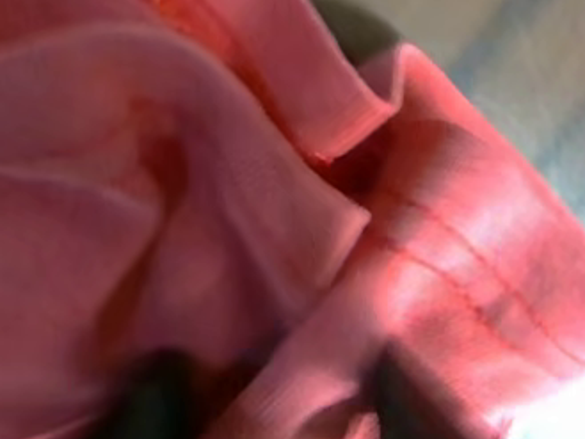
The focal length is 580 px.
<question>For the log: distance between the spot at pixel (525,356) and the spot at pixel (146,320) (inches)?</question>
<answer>Looks like 2.5 in.</answer>
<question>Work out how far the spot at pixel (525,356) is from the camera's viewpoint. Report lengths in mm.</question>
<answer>103 mm.</answer>
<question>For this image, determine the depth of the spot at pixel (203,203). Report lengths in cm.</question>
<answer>Roughly 8.5 cm from the viewpoint.</answer>
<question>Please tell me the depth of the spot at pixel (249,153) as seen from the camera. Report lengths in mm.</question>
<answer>Looks like 82 mm.</answer>
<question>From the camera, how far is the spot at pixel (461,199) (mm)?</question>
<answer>87 mm from the camera.</answer>
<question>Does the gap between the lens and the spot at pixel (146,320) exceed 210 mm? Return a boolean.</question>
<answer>false</answer>
